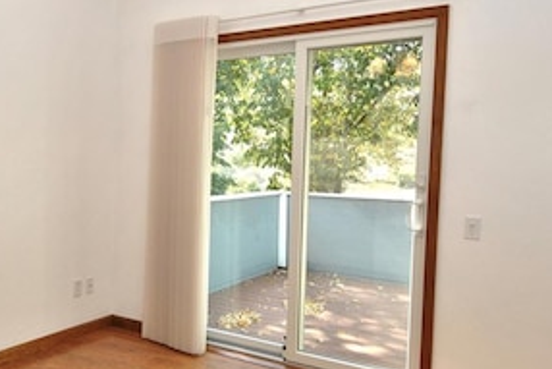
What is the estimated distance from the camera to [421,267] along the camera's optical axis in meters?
3.12

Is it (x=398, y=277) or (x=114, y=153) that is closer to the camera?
(x=398, y=277)

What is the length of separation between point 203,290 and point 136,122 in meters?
1.36

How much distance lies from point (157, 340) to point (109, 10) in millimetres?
2474

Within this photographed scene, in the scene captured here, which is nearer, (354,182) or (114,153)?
(354,182)

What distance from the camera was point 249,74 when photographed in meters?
3.69

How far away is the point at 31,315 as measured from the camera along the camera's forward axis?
132 inches

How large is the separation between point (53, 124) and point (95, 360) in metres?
1.61

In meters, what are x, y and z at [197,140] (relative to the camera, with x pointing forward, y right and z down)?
(3.52, -0.55, -0.29)

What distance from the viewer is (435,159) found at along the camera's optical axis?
305 cm

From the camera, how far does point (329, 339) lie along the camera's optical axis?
3468 mm

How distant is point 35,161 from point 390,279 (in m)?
2.37

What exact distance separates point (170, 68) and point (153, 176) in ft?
2.51

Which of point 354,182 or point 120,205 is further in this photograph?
point 120,205

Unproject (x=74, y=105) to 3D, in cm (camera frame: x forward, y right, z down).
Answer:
(361, -145, -56)

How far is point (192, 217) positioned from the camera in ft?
11.7

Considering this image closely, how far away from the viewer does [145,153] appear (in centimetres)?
387

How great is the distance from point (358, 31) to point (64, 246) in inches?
94.8

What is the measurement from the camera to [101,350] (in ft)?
11.5

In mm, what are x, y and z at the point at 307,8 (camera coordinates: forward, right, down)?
(3330, 162, -1066)

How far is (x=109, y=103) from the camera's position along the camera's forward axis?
154 inches
